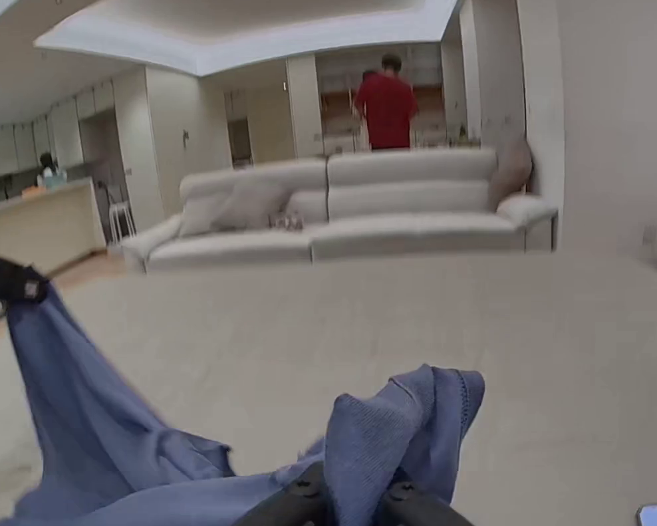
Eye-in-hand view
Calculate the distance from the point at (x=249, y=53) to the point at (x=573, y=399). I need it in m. 6.155 metres
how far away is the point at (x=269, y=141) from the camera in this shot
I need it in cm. 704.2 centimetres
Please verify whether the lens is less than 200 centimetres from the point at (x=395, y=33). nope
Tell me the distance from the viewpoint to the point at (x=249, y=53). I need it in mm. 5272 millimetres
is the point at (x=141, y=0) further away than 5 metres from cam nope
